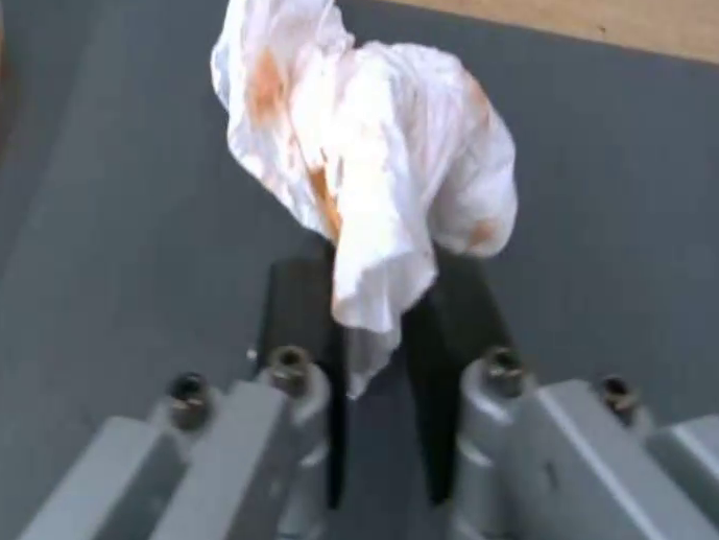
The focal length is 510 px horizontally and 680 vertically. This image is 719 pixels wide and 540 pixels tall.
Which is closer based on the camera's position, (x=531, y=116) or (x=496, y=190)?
(x=496, y=190)

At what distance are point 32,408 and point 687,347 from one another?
147mm

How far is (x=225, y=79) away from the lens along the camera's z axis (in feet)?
0.406

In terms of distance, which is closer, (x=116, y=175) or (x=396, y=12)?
(x=116, y=175)

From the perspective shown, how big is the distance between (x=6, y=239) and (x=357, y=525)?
90 millimetres

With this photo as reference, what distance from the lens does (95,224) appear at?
0.370 feet

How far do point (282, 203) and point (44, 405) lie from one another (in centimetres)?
6.2

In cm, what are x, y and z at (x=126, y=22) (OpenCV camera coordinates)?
(-6.5, -5.1, 13.4)

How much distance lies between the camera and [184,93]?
0.427 ft

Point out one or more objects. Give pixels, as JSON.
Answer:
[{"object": "crumpled tissue", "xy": [364, 160]}]

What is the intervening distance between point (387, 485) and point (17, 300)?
3.35 inches

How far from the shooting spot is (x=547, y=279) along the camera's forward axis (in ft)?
0.410

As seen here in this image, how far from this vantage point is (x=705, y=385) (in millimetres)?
124

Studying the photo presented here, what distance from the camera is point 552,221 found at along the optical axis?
0.131 metres

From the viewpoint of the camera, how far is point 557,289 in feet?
0.410

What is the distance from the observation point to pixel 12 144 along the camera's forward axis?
116 mm

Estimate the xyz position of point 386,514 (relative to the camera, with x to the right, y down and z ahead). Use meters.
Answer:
(0.005, 0.038, 0.107)
